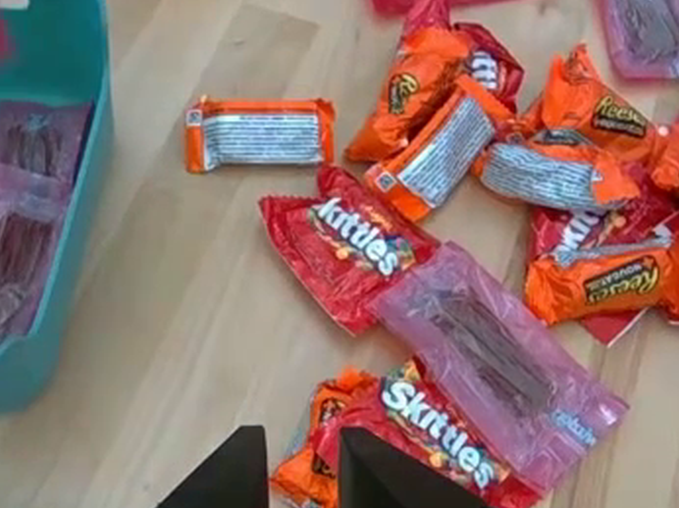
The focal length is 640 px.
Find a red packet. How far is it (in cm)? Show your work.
Pixel: (542, 408)
Opposite edges: (403, 277), (586, 453)
Apparent size = √((586 − 403)² + (453 − 277)²) = 254 px
Real size ≈ 11.1 cm
Distance from the camera = focal length × real size / apparent size = 640 × 11.1 / 254 = 28.0 cm
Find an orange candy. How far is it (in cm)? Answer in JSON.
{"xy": [621, 279], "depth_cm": 28.0}
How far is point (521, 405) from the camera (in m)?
0.28
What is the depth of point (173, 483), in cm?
28.0
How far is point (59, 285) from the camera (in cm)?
27.1
